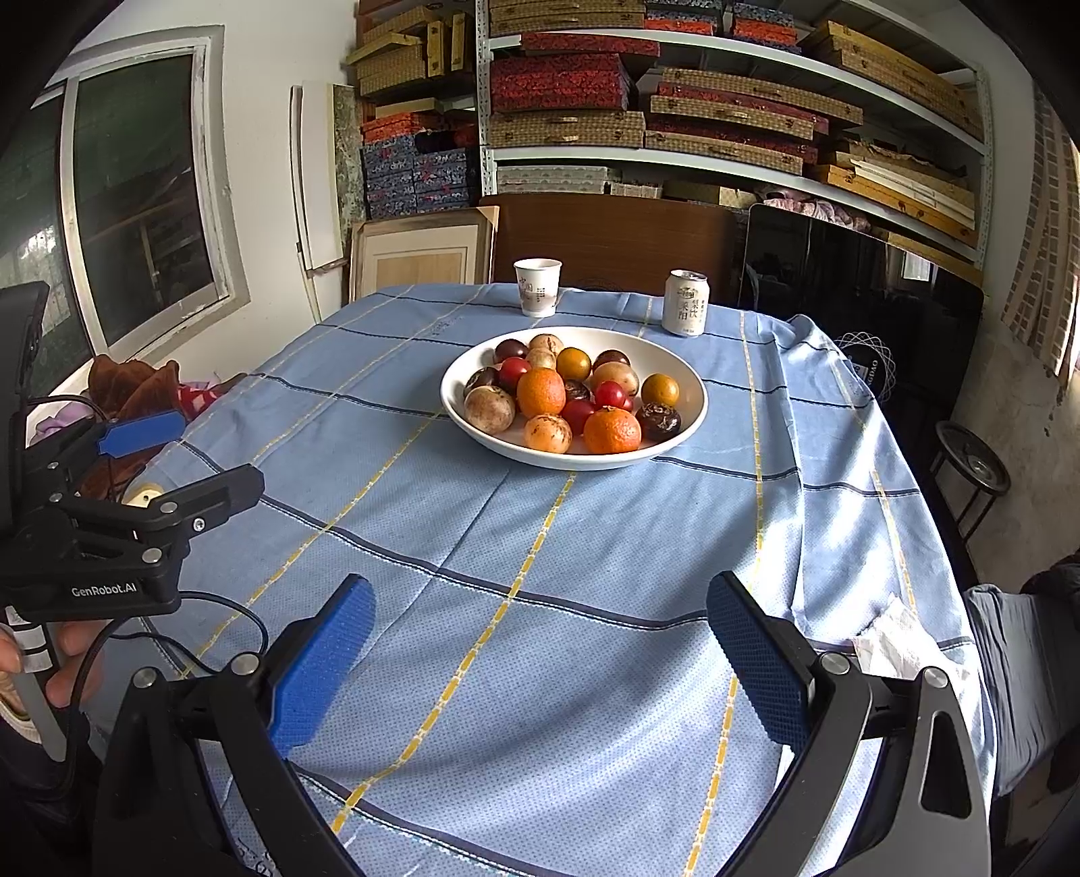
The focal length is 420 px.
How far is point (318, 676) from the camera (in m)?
0.070
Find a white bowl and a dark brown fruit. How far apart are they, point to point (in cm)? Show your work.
White bowl: at (650, 357), depth ≈ 45.6 cm
Dark brown fruit: at (661, 421), depth ≈ 35.0 cm
Offset in the image plane ≈ 8.7 cm
Depth offset = 45.6 − 35.0 = 10.6 cm
Straight-line distance = √(offset in the image plane² + depth offset²) = √(8.7² + 10.6²) = 13.7 cm
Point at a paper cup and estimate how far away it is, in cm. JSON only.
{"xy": [538, 275], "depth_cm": 58.3}
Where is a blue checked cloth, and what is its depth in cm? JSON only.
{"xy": [530, 710], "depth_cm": 19.2}
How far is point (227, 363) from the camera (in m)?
1.126
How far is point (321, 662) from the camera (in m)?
0.072
